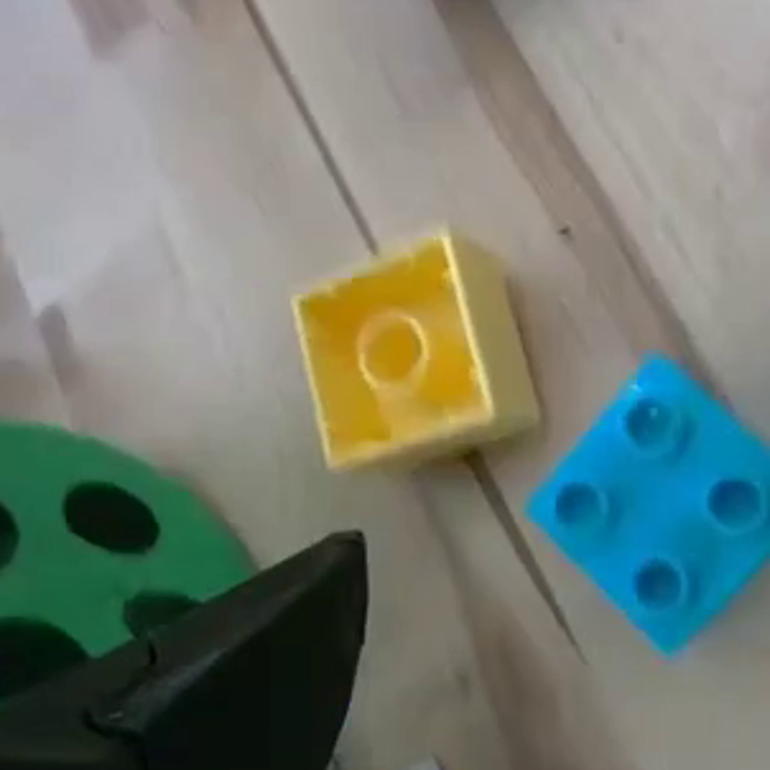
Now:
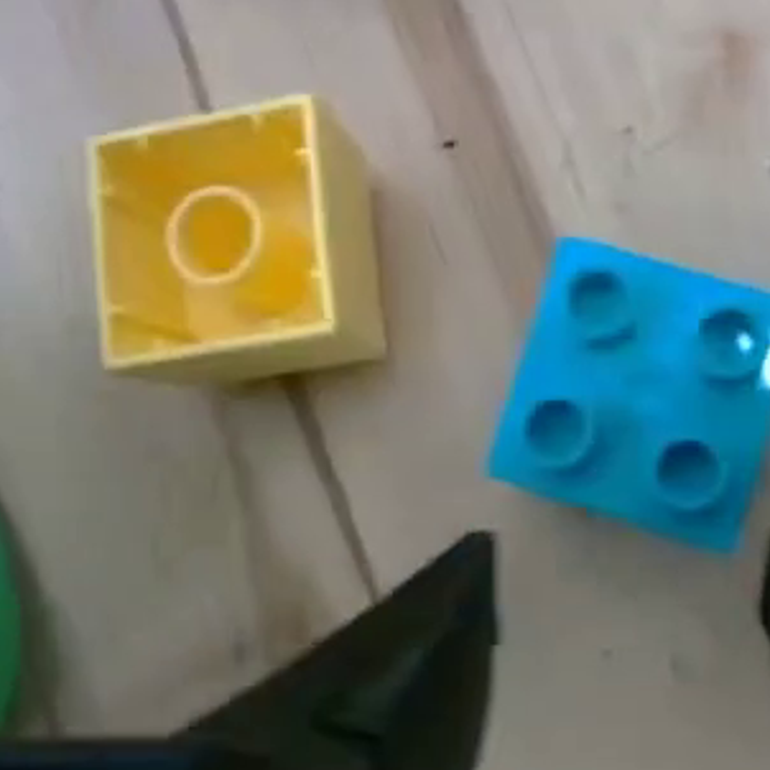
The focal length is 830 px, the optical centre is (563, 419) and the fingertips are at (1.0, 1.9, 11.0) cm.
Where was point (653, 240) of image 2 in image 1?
[753, 284]
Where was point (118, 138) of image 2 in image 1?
[313, 292]
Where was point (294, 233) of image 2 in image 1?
[452, 339]
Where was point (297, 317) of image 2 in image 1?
[465, 406]
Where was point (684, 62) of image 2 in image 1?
[754, 121]
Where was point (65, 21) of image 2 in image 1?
[256, 194]
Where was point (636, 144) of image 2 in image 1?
[724, 202]
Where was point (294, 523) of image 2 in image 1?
[490, 573]
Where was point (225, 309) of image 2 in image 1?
[410, 409]
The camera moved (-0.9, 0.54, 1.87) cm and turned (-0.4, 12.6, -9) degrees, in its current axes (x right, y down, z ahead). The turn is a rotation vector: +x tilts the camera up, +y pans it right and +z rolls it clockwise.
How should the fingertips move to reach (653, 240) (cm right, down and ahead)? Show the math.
In image 1: (753, 284)
Lens distortion: small
With the camera's turn undone = (753, 284) rotated by (0.4, -12.6, 9) degrees = (587, 298)
Shift in x = 587 - 653 = -66 px
Pixels from centre = 587 - 563 = 24 px
Depth = (focal length * move right - pixels from centre * move ahead) / shift = (830 * (-0.9) - 24 * 1.87) / (-66) = (-747 - 44.88) / (-66) = -791.88 / (-66) = 12.0 cm
Right of the camera = (x - centre x) * depth / focal length = (653 - 563) * 12.0 / 830 = 1.3 cm
Down from the camera = (y - centre y) * depth / focal length = (240 - 419) * 12.0 / 830 = -2.6 cm
From the fingertips = (right, down, depth) - fingertips = (1.3, -2.6, 12.0) - (1.0, 1.9, 11.0) = (0.3, -4.5, 1.0) cm
Is that point where the fingertips would close? no
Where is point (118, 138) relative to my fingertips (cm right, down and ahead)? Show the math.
In image 1: (313, 292)
Lens distortion: small
With the camera's turn undone = (313, 292) rotated by (0.4, -12.6, 9) degrees = (123, 217)
Shift in y = 217 - 138 = 79 px
Pixels from centre = 217 - 419 = -202 px
Depth = (focal length * move down - pixels from centre * move ahead) / shift = (830 * 0.54 - (-202) * 1.87) / 79 = (448.2 - (-377.74)) / 79 = 825.94 / 79 = 10.5 cm
Right of the camera = (x - centre x) * depth / focal length = (118 - 563) * 10.5 / 830 = -5.6 cm
Down from the camera = (y - centre y) * depth / focal length = (138 - 419) * 10.5 / 830 = -3.6 cm
From the fingertips = (right, down, depth) - fingertips = (-5.6, -3.6, 10.5) - (1.0, 1.9, 11.0) = (-6.6, -5.5, -0.5) cm
Is that point where the fingertips would close? no
